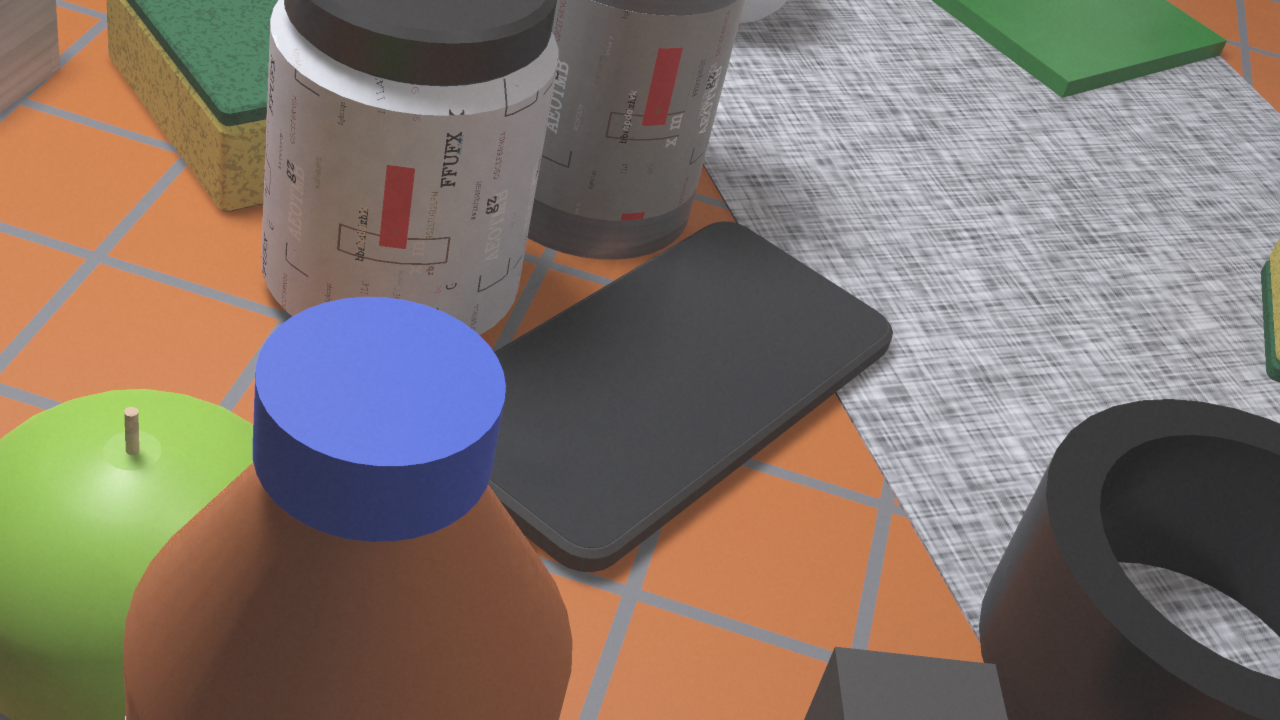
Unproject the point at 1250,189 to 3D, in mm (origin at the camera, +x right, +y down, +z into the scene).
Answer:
(224, -63, 585)

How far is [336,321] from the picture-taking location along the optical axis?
199 mm

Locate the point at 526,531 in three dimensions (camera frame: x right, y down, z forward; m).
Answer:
(-0.028, 0.042, 0.389)

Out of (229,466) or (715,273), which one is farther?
(715,273)

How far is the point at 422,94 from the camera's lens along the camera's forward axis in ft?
1.238

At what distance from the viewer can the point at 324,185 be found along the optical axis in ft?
1.298

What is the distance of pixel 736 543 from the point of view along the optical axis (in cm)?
40.5

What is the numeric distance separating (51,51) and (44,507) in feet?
0.818

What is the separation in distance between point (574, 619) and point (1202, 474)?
16.3 cm

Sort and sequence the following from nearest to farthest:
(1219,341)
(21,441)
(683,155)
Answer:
(21,441)
(683,155)
(1219,341)

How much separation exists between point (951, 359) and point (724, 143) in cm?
11.8

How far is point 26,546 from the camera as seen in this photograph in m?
0.288

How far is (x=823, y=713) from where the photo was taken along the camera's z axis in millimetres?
323

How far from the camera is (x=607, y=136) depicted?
453 mm

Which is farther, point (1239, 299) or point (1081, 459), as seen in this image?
point (1239, 299)

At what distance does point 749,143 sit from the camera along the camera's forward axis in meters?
0.545

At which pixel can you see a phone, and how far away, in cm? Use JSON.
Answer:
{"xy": [667, 388], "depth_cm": 43.1}

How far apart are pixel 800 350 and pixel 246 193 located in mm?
167
